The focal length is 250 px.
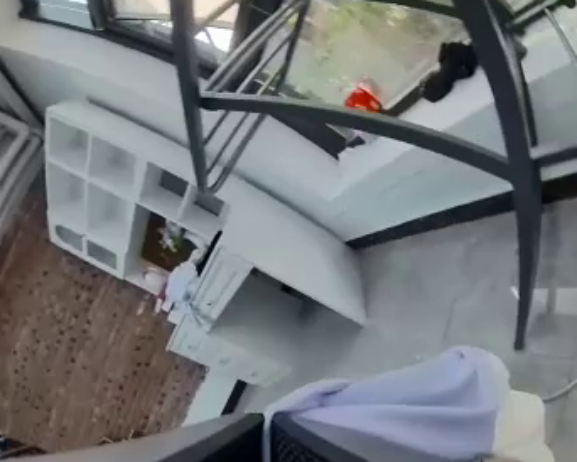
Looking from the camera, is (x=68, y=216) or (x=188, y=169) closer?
(x=188, y=169)

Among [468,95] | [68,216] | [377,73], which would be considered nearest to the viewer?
[468,95]

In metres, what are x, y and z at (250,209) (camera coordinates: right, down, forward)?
(-0.185, -0.106, 1.256)

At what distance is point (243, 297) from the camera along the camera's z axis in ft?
5.207

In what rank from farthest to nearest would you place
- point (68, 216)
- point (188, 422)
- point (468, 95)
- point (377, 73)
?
point (188, 422) → point (68, 216) → point (377, 73) → point (468, 95)

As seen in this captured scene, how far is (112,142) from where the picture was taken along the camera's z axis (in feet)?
3.644

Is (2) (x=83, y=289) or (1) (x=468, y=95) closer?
(1) (x=468, y=95)

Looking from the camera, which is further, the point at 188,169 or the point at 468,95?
the point at 188,169

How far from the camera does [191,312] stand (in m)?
1.114

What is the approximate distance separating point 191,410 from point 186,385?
23.5 centimetres

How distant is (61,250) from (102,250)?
583mm

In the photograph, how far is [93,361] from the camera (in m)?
1.542

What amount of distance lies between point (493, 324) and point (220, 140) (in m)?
1.313

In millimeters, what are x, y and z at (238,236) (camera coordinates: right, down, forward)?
(-204, 21, 1039)

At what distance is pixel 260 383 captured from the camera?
1.511m

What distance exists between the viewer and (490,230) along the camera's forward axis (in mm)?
797

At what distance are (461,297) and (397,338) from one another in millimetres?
290

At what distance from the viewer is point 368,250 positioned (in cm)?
147.2

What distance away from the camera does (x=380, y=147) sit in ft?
3.417

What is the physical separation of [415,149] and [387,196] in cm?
28.7

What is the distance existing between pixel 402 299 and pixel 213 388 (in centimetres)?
173.8

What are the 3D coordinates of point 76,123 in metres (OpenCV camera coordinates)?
(-1.046, -0.603, 1.053)

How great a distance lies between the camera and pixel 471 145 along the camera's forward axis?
226 millimetres
